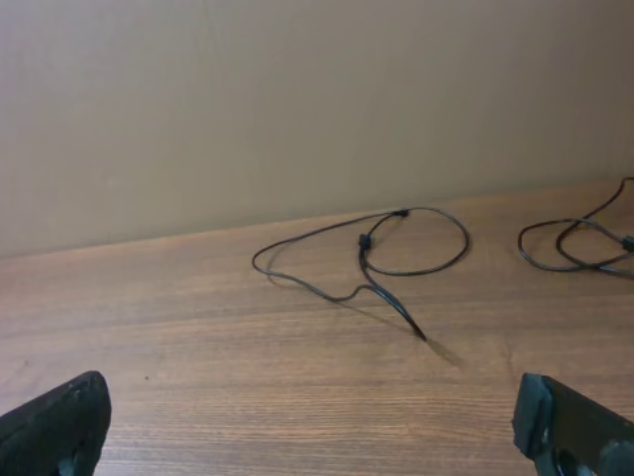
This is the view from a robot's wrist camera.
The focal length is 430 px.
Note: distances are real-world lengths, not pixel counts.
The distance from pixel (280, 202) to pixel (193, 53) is 24 cm.
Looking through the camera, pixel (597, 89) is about 52 cm away.
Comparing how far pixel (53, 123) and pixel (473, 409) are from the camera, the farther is pixel (53, 123).
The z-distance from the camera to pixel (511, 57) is 52 cm.
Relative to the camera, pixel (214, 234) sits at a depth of 66 cm.
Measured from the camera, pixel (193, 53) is 57 cm away.
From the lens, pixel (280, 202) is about 66 cm away.
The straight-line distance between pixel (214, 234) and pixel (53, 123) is 29 cm.
